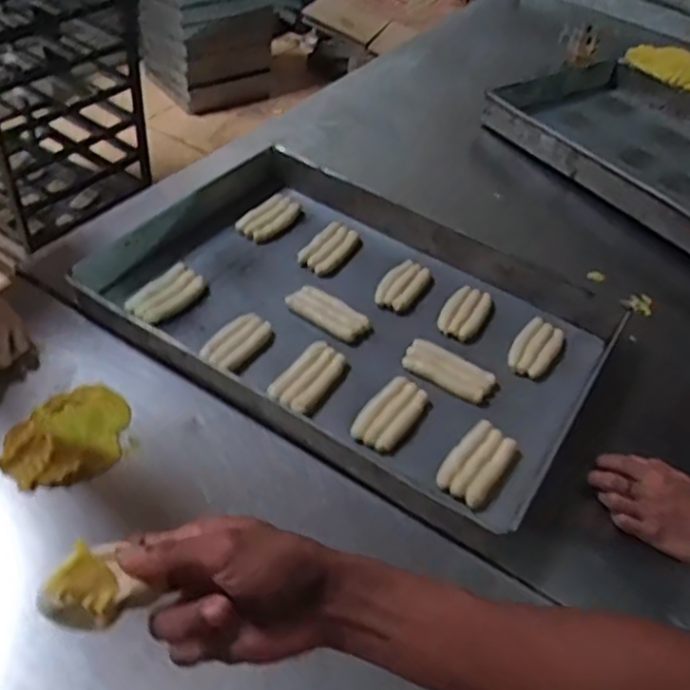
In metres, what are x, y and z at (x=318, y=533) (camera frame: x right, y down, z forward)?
(-0.027, 0.194, 0.703)

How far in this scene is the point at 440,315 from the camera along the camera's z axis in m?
0.94

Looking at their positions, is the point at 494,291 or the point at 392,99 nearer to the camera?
the point at 494,291

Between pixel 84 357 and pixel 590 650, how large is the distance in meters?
0.66

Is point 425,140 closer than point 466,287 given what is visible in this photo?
No

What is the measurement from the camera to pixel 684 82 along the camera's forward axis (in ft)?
5.59

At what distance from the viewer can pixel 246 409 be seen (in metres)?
0.78

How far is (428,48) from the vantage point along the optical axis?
164.6cm

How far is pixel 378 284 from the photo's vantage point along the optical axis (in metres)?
0.97

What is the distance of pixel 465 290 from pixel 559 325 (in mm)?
145

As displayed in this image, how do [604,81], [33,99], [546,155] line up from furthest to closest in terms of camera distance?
[33,99]
[604,81]
[546,155]

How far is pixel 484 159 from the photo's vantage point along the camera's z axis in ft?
4.59

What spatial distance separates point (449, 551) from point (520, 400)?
0.24 meters

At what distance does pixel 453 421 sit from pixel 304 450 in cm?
18.3

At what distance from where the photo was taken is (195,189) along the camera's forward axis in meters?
1.03

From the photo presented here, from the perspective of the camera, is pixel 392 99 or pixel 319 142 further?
pixel 392 99

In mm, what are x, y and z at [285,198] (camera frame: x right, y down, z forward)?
(-95, -234, 1088)

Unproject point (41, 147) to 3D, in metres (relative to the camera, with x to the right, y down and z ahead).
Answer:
(-1.095, -0.711, 2.463)

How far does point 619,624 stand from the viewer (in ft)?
1.28

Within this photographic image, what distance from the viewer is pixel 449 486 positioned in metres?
0.73

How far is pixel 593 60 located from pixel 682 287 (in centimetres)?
72.2

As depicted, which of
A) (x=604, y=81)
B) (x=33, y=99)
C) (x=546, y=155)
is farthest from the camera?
(x=33, y=99)

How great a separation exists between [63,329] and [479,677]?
2.209 feet
